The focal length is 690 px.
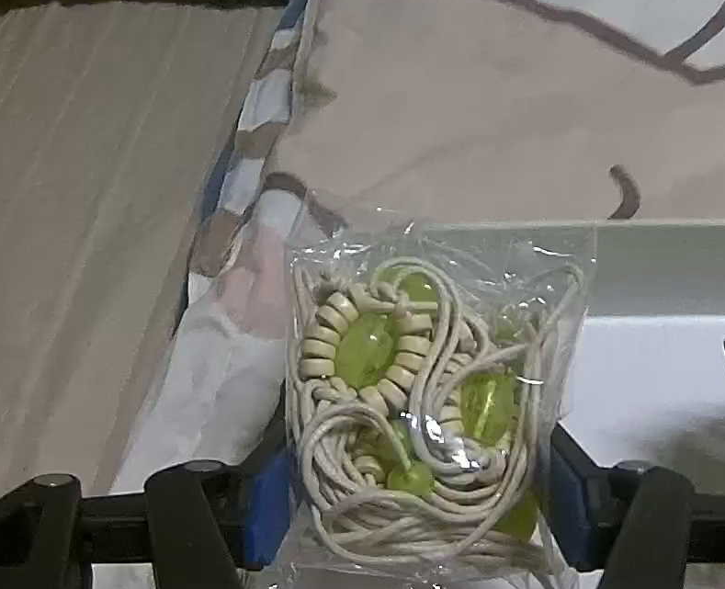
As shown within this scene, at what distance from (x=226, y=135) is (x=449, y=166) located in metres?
0.14

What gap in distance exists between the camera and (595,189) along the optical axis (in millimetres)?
298

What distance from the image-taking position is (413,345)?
0.14 meters

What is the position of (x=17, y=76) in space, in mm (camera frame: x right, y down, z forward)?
(-258, -158, 444)

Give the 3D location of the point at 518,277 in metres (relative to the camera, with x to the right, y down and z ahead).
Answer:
(0.035, -0.004, 0.153)

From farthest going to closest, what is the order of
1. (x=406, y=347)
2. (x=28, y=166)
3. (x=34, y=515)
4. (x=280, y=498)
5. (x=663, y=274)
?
(x=28, y=166)
(x=663, y=274)
(x=406, y=347)
(x=280, y=498)
(x=34, y=515)

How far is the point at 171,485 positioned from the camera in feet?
0.32

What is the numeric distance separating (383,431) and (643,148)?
237 millimetres

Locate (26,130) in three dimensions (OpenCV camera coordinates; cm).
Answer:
(-22.4, -10.6, 40.6)

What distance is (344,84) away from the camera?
0.33 m

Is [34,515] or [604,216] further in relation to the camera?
[604,216]

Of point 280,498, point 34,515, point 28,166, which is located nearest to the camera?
point 34,515

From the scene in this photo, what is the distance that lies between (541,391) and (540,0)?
0.951 feet

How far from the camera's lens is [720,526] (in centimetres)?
8.6

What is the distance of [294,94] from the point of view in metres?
0.34

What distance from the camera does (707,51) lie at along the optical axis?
332mm

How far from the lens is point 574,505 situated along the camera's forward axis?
0.352ft

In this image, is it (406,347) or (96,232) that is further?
(96,232)

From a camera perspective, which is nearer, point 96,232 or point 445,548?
point 445,548

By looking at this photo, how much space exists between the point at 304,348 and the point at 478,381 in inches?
1.48

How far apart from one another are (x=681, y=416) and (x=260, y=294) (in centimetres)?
16.3

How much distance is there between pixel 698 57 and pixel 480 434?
11.78 inches

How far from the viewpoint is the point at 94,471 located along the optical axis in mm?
262
